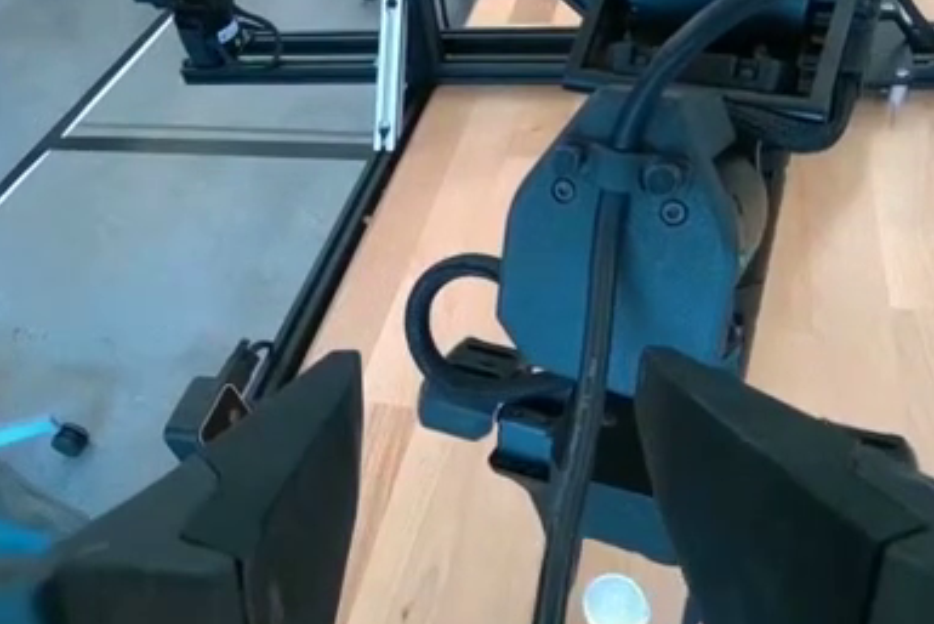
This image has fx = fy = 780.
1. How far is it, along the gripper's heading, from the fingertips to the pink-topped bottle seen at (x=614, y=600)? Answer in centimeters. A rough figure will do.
17 centimeters forward.
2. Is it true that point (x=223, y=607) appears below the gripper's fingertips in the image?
Yes.
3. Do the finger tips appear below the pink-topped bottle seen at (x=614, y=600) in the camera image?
No.
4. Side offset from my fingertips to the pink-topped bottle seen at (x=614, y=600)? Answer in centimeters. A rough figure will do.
I'd say 7 centimeters to the right.
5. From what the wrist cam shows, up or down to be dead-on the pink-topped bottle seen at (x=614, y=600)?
Down, toward the pink-topped bottle seen at (x=614, y=600).
